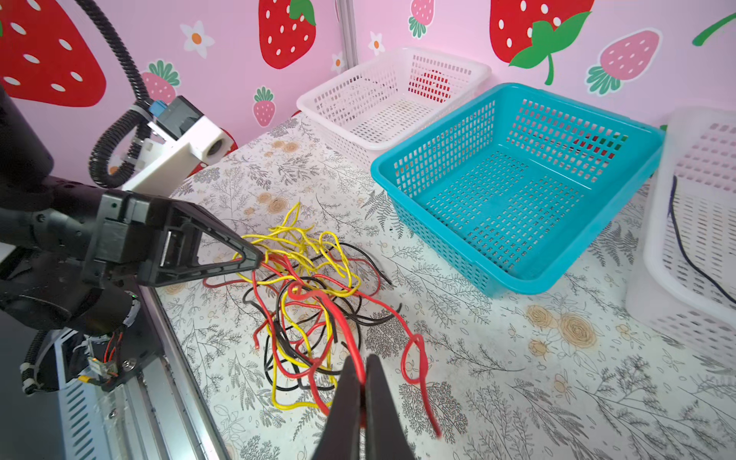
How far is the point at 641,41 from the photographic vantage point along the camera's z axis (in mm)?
399

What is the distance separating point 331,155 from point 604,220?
1.561ft

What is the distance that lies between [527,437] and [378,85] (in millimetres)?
672

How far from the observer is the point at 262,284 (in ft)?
1.28

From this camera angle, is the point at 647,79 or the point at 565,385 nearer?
the point at 565,385

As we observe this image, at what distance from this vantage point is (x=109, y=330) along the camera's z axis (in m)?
0.36

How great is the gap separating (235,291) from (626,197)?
1.727ft

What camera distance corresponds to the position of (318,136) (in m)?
0.64

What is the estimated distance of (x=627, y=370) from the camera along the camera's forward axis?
0.935ft

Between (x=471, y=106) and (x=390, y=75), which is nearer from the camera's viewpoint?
(x=471, y=106)

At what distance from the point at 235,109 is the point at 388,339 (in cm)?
64.0

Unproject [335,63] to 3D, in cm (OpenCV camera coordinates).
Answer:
(-8.7, -47.1, 80.9)

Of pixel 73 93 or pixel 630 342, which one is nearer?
pixel 630 342

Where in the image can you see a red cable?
(350,338)

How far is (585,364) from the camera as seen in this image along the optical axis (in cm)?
29.2

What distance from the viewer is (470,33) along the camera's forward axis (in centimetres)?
56.1

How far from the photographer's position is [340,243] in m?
0.43

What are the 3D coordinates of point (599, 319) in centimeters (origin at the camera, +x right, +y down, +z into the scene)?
(29.2, 11.1, 31.9)
